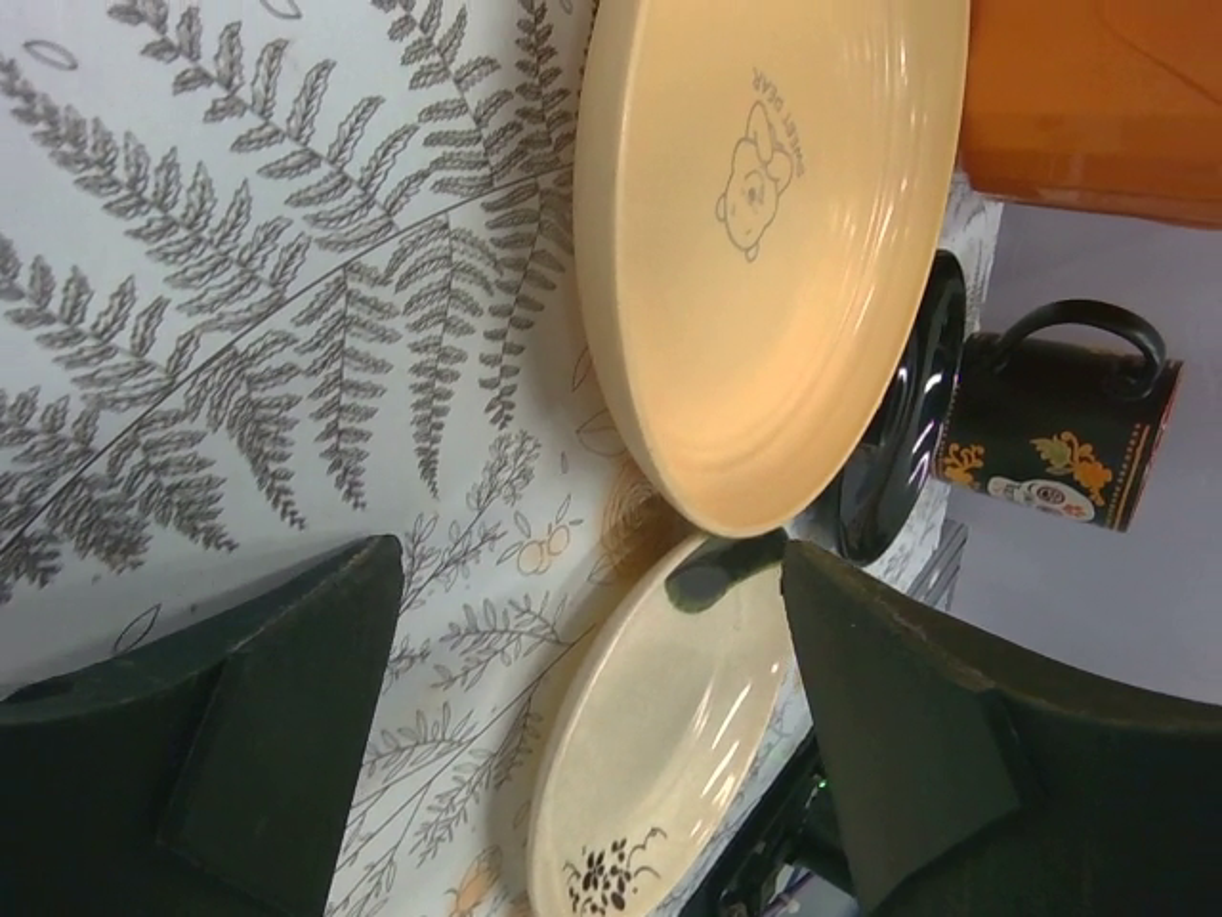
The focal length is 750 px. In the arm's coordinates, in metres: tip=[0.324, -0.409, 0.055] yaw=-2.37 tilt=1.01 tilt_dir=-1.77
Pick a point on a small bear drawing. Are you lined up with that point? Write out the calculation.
Small bear drawing: at (753, 199)
Spot straight below the gripper: (472, 512)
Error right in the image: about 0.105 m
Error up in the image: about 0.064 m
Image right, in the arm's axes = (cos(yaw), sin(yaw)) = (cos(-2.37), sin(-2.37)) = (-0.717, -0.697)
Image up, in the arm's axes = (-sin(yaw), cos(yaw)) = (0.697, -0.717)
Move = error right * image right + error up * image up = 0.105 * (-0.717, -0.697) + 0.064 * (0.697, -0.717) = (-0.031, -0.119) m
Goal = tip + move = (0.324, -0.409) + (-0.031, -0.119) = (0.293, -0.528) m
Length of the move = sqrt((-0.031)^2 + (-0.119)^2) = 0.123 m
Lined up (within 0.02 m)? 0.123 >= 0.02, so no
